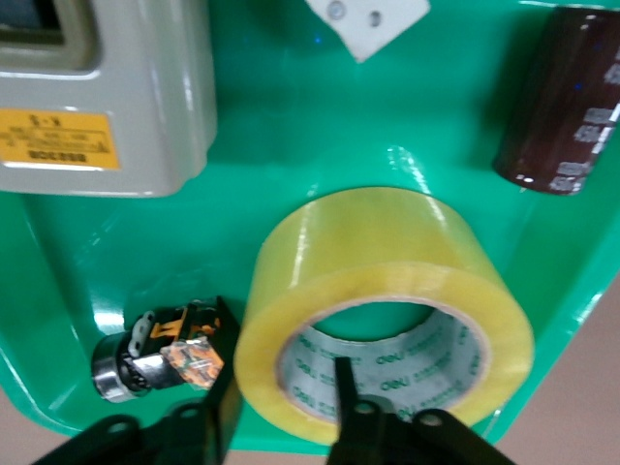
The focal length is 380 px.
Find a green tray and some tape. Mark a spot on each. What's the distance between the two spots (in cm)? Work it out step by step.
Green tray: pixel (315, 123), depth ≈ 13.7 cm
Tape: pixel (356, 249), depth ≈ 12.0 cm
Difference across the image ≈ 4.7 cm
Depth difference = 13.7 − 12.0 = 1.7 cm
Total distance = √(difference across the image² + depth difference²) = √(4.7² + 1.7²) = 5.0 cm
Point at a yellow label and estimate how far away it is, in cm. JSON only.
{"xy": [35, 136], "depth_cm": 9.1}
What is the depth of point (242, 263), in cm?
17.6
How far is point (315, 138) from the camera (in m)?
0.140
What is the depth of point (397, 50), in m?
0.123
